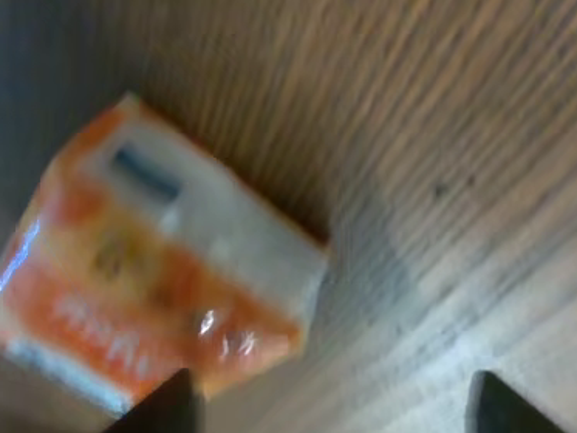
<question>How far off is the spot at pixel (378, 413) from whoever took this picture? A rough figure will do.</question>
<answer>around 15 cm</answer>
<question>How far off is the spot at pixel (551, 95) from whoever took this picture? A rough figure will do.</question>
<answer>around 7 cm</answer>
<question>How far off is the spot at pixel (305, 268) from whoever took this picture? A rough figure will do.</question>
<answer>around 10 cm</answer>
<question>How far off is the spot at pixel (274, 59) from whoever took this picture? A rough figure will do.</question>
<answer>around 8 cm</answer>
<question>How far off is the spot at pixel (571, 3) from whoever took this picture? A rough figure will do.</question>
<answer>around 6 cm</answer>
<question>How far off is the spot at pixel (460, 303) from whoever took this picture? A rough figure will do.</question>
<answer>around 11 cm</answer>
